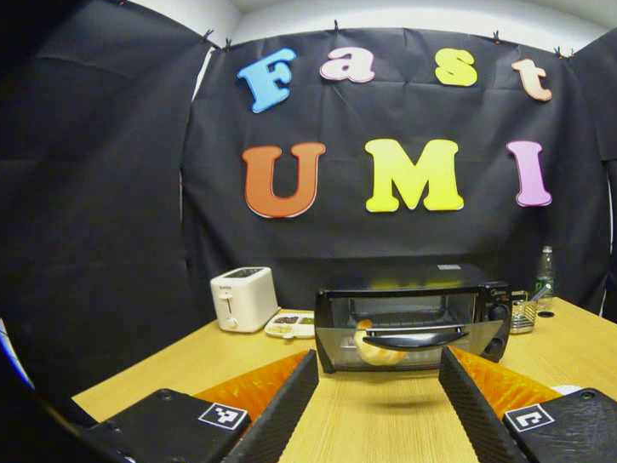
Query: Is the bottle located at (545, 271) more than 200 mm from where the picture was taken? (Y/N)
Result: Y.
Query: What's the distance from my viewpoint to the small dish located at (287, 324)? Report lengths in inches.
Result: The depth is 25.8 in.
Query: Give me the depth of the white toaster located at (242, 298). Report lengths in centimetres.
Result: 61.9 cm or so.
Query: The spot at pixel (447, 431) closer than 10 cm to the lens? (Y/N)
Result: N.
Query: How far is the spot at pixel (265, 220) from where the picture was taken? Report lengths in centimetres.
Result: It's 93.3 cm away.
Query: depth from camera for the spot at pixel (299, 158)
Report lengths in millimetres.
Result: Roughly 912 mm from the viewpoint.
